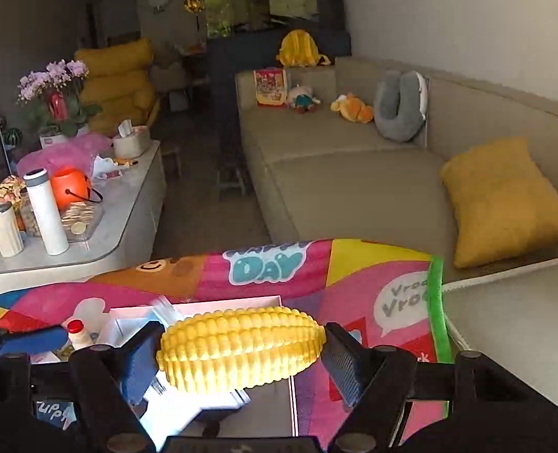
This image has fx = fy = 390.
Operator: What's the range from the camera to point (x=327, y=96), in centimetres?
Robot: Depth: 230.9 cm.
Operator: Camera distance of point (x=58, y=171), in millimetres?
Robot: About 1121 mm from the camera.
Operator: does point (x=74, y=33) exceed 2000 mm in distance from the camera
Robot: Yep
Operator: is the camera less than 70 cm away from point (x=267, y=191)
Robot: Nope
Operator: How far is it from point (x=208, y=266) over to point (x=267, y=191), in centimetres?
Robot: Straight line: 84.4 cm.
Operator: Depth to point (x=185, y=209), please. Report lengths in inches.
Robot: Point (x=185, y=209) sits about 78.8 in away.
